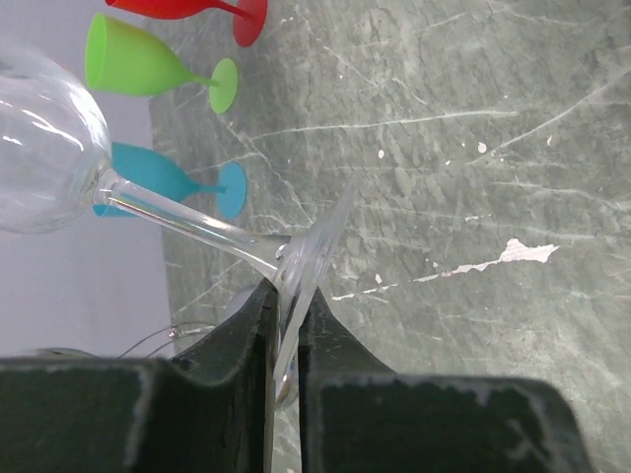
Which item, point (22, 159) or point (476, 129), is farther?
point (476, 129)

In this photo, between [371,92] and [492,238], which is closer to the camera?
[492,238]

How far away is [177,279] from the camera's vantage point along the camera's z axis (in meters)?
0.69

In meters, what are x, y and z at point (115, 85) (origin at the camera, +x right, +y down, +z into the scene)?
(-0.228, -0.172, 0.480)

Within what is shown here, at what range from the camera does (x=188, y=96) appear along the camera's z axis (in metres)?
0.67

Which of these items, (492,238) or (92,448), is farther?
(492,238)

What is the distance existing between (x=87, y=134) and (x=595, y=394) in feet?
1.00

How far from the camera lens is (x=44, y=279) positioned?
612 millimetres

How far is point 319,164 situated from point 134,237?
416mm

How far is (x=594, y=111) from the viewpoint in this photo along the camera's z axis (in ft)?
0.86

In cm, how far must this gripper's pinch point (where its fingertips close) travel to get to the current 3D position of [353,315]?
26.8

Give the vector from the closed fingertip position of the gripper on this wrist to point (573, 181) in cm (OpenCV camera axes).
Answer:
(17.2, -5.3, 12.2)

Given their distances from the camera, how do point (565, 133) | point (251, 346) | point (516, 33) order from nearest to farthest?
point (251, 346) → point (565, 133) → point (516, 33)

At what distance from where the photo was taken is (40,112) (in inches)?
5.04

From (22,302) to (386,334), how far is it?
521 millimetres

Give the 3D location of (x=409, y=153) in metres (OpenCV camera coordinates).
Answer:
(0.080, -0.071, 0.362)

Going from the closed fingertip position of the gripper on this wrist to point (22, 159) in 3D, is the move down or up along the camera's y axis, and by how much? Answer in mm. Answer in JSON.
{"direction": "up", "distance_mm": 41}

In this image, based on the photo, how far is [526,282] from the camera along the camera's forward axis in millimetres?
291

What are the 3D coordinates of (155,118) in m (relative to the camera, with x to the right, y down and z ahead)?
(-0.288, -0.212, 0.760)

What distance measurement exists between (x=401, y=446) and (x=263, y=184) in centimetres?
49.6

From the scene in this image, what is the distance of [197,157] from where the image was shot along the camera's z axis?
642mm

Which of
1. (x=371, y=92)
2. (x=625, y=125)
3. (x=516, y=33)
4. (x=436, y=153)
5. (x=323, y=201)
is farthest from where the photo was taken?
(x=323, y=201)

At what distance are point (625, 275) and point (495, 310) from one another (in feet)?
0.27

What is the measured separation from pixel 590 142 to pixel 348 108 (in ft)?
0.70

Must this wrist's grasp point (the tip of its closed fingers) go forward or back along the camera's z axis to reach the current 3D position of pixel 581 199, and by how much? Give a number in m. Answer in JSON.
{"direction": "forward", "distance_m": 0.119}

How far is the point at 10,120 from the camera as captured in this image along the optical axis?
12.4 centimetres

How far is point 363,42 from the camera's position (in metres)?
0.40
